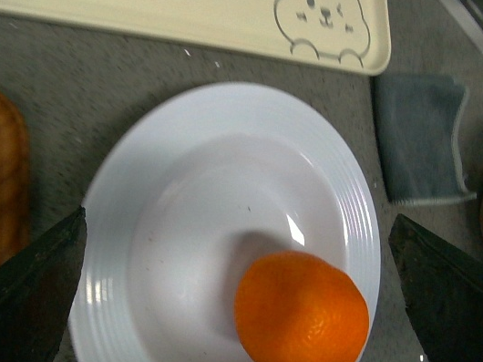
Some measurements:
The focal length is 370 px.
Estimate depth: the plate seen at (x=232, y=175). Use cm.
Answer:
Approximately 24.3 cm.
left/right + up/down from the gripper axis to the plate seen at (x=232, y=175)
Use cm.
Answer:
It's 1.1 cm to the right and 6.3 cm down.
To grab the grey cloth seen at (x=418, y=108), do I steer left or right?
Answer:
Right!
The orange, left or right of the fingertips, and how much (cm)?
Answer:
Looks like 4.1 cm to the right.
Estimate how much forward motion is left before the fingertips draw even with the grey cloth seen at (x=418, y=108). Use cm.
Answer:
Something like 25.0 cm.
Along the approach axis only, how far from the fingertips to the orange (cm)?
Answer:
Approximately 3.9 cm.
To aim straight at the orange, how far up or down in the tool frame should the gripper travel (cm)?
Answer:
Go 9.2 cm down.
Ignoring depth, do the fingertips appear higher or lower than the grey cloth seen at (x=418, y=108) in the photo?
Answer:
The fingertips are lower in the photo.
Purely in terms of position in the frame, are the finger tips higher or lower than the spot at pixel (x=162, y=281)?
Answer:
The finger tips are higher in the frame.
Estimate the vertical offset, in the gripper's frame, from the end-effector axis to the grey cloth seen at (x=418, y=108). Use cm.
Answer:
It's 6.5 cm down in the gripper's frame.
